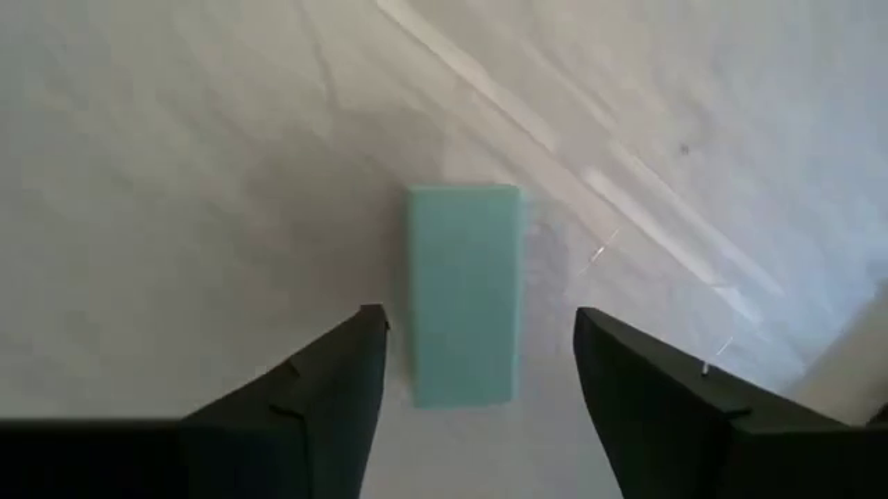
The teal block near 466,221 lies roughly 32 mm from the fingertips.
